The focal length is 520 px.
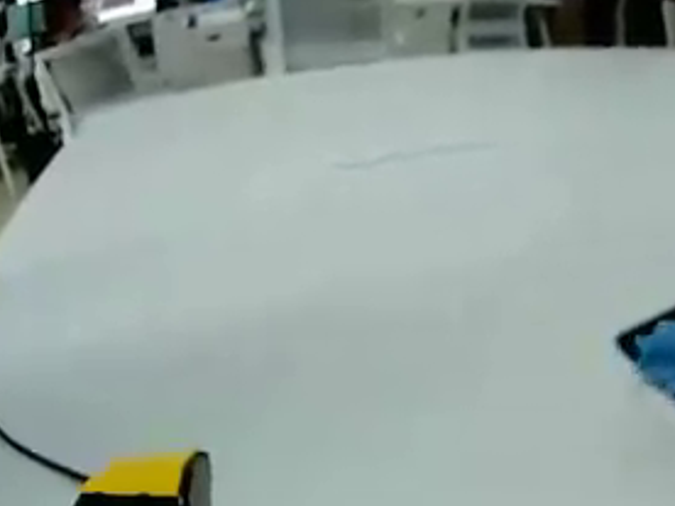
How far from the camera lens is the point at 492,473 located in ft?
0.82

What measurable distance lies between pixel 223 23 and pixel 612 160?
250.4 centimetres

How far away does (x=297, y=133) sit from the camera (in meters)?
0.76

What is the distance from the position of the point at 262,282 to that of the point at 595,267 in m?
0.28

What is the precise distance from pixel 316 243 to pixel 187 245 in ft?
0.45

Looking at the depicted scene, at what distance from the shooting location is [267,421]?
0.30 metres

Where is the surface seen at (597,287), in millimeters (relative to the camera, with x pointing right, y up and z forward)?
(199, -28, 364)

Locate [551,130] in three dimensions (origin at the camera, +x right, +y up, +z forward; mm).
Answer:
(298, 175, 676)

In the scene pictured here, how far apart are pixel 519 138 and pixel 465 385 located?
1.513 ft

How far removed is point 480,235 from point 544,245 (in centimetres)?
5.8

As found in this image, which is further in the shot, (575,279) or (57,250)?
(57,250)

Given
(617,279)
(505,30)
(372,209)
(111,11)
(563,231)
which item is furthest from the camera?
(505,30)

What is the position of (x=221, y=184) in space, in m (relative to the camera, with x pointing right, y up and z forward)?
(-0.145, 0.080, 0.624)

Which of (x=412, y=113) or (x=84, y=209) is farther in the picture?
(x=412, y=113)

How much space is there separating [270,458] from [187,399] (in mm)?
79

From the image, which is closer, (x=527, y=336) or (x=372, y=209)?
(x=527, y=336)

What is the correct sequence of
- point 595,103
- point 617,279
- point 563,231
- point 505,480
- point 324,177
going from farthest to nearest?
1. point 595,103
2. point 324,177
3. point 563,231
4. point 617,279
5. point 505,480

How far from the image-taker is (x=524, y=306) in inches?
14.21

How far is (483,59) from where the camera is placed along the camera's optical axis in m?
1.13

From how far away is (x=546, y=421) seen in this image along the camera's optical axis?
0.27 m

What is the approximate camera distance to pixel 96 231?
0.56 m

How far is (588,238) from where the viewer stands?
1.398ft

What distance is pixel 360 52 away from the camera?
74.18 inches
